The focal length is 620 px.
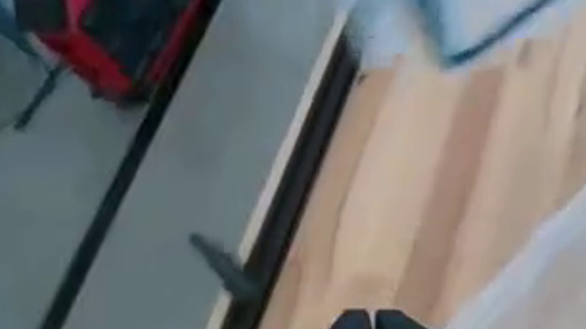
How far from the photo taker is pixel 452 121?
0.509 metres

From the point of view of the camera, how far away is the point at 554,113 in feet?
1.549

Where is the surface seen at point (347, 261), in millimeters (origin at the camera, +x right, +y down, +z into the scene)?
(43, 75, 476)

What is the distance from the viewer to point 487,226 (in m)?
0.443

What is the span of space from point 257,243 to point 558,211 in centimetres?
23.3

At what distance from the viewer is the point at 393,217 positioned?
1.580 feet

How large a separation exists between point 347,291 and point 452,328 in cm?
8.6

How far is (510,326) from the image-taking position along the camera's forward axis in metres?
0.395

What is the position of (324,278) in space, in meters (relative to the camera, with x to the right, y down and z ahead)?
(0.025, 0.089, 0.476)

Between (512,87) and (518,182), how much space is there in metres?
0.091

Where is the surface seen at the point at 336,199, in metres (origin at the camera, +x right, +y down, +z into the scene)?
(0.036, 0.030, 0.513)

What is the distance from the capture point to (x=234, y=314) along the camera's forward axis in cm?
47.3

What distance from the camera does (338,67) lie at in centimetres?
58.7

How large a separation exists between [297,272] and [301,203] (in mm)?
62

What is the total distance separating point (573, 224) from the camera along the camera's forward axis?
417 mm

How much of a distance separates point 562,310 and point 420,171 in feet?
0.517

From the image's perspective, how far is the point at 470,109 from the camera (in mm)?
508
